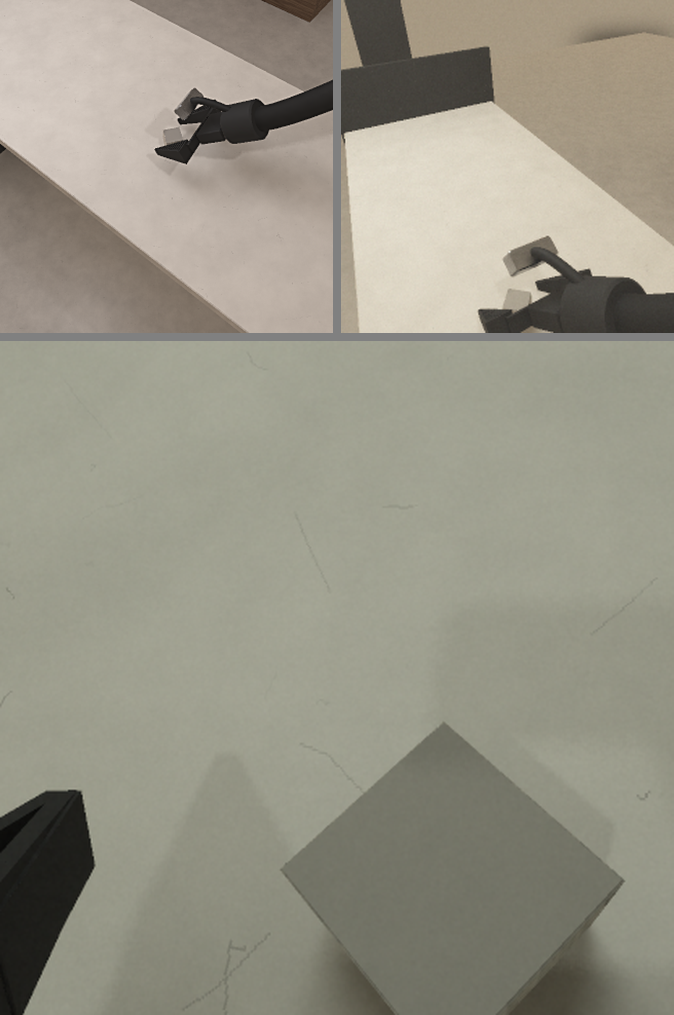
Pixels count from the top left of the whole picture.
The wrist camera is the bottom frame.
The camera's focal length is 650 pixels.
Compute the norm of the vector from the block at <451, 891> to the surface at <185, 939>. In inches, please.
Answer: about 2.5 inches
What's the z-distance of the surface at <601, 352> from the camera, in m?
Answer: about 0.197 metres
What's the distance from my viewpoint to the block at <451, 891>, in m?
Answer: about 0.093 metres
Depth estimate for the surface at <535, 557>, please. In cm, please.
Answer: about 16.3 centimetres
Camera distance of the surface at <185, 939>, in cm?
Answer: about 13.2 centimetres
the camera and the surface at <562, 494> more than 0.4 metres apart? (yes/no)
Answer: no
